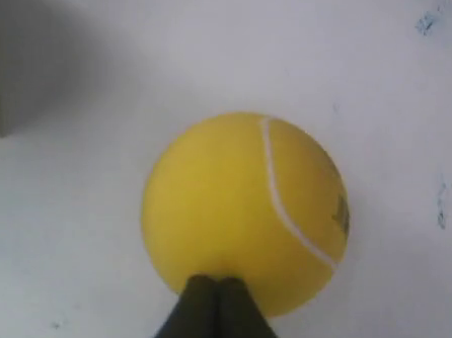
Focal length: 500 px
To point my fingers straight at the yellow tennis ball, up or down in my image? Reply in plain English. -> Move the hand up.
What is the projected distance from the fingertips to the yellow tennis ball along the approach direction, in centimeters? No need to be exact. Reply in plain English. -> Roughly 2 cm ahead of the tips.
